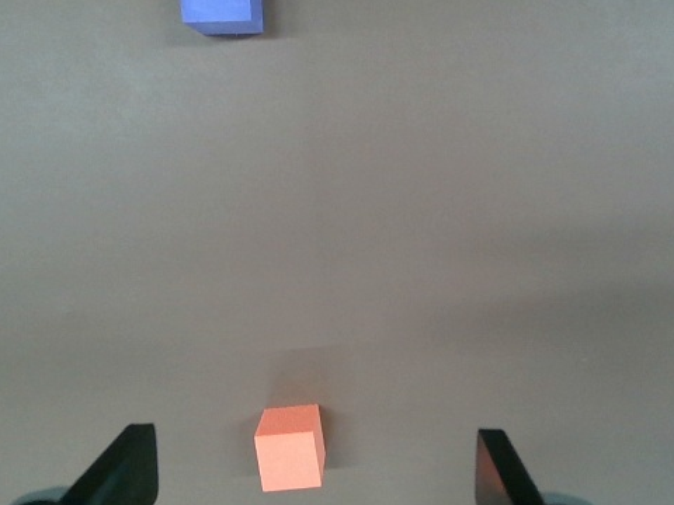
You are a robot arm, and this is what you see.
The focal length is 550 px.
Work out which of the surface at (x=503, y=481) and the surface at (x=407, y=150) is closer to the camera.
surface at (x=503, y=481)
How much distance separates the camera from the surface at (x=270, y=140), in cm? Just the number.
54.1
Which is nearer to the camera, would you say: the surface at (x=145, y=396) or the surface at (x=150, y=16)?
surface at (x=150, y=16)
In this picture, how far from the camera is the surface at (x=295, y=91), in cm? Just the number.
52.9
